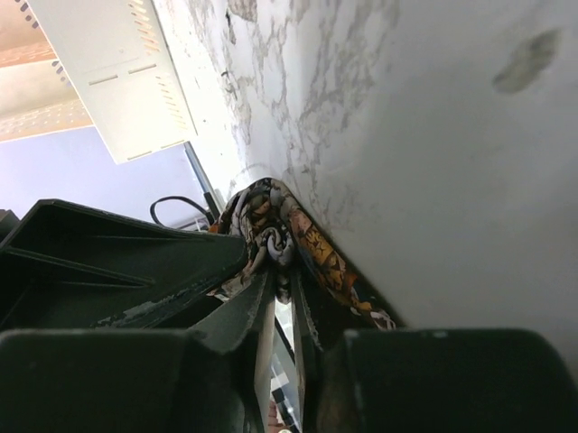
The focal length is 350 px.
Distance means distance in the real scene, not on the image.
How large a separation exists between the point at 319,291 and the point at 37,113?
0.563 m

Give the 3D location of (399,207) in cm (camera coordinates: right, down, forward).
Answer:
(2.0, -0.2, 6.3)

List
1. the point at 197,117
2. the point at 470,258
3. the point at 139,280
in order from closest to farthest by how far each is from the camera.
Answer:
the point at 470,258
the point at 139,280
the point at 197,117

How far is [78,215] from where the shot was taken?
0.134 meters

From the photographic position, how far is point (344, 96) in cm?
6.6

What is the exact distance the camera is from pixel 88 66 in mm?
304

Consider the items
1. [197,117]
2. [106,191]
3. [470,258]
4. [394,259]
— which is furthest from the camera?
[106,191]

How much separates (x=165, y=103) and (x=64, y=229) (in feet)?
0.805

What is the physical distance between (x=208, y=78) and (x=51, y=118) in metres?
0.399

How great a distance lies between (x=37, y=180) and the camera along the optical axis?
63.5 cm

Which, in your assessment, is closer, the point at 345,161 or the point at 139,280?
the point at 345,161

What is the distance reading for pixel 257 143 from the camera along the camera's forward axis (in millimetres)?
144

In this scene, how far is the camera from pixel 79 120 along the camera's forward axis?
454 millimetres

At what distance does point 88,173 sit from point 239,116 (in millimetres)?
627

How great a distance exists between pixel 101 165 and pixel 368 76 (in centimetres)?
71.9

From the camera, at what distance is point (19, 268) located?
4.76 inches

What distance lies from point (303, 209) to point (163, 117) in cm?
29.0

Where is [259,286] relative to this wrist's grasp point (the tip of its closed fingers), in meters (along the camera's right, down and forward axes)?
(-0.007, 0.001, -0.036)

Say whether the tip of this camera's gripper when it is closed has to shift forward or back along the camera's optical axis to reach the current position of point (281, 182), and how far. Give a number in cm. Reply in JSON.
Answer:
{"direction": "back", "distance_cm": 1.9}

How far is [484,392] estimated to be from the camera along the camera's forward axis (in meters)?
0.031

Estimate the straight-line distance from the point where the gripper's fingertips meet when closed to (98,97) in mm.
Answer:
275

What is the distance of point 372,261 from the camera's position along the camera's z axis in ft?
0.273

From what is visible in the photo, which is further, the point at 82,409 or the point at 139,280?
the point at 139,280

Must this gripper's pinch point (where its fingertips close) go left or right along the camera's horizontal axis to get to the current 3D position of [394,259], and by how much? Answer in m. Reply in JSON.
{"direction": "right", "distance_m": 0.024}

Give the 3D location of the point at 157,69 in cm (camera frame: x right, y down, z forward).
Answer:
(-12.2, -14.0, 33.0)

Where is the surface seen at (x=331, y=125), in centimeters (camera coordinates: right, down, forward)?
(1.0, -2.0, 7.6)
